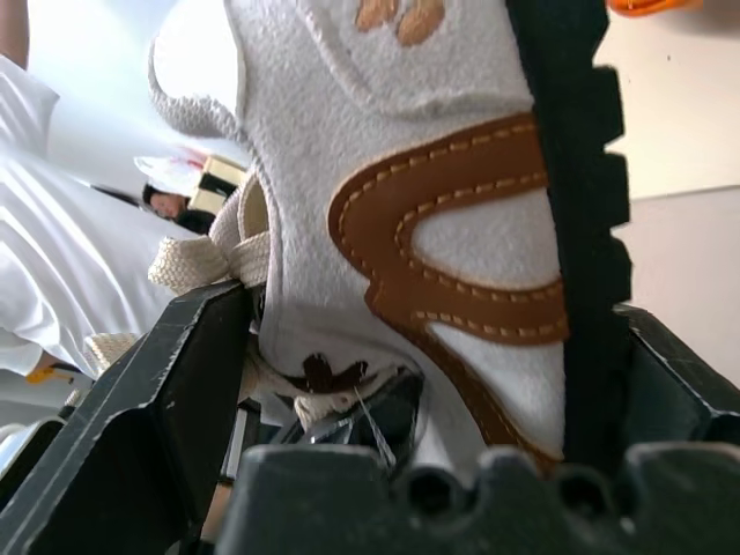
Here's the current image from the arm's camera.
Distance of the spot at pixel (518, 138) from the lens?
0.065 m.
Locate the toothed black sole with one point.
(571, 172)
What's the z-distance of the spot at pixel (269, 296) from the camera?
0.085 m.
